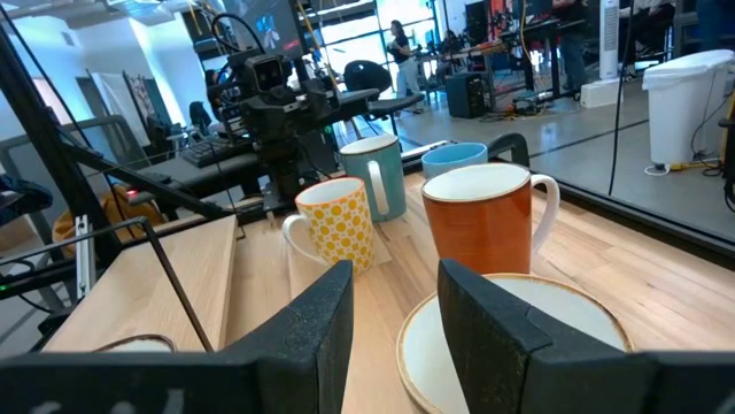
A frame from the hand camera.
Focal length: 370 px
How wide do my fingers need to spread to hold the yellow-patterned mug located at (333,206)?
About 104 millimeters.
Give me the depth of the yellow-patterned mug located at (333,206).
About 418 millimeters.
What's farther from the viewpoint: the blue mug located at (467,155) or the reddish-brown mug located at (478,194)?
The blue mug.
